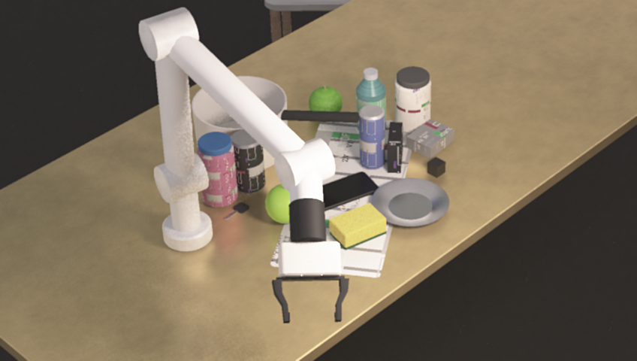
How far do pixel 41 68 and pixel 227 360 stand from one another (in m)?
2.298

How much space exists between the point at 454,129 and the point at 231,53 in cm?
169.6

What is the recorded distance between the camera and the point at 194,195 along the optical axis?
2.615m

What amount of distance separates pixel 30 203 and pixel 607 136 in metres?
1.224

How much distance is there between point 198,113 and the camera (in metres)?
2.917

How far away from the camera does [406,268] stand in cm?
260.0

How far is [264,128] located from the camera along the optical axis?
235.4 centimetres

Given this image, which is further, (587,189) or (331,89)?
(587,189)

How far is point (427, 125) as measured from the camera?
2920mm

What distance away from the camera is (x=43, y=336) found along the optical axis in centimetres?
248.6

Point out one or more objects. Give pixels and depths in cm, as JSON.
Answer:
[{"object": "box", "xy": [430, 138], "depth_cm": 288.3}]

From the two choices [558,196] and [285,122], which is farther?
[558,196]

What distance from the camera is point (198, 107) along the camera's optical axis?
2913 millimetres

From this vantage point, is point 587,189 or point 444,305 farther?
point 587,189

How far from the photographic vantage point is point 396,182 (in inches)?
109.91

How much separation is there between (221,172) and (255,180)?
0.095 metres

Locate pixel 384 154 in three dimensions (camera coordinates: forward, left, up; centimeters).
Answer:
(285.0, -13.9, 5.4)

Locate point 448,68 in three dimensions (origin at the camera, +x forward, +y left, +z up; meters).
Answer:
(3.151, -0.301, 0.258)
